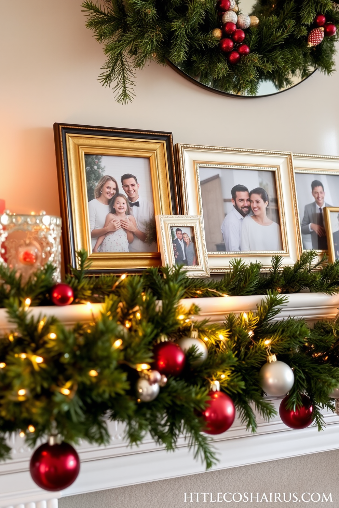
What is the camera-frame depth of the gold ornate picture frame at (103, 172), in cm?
93.9
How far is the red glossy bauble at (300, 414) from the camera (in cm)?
87.7
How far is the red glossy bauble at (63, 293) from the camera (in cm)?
69.9
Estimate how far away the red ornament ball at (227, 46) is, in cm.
102.1
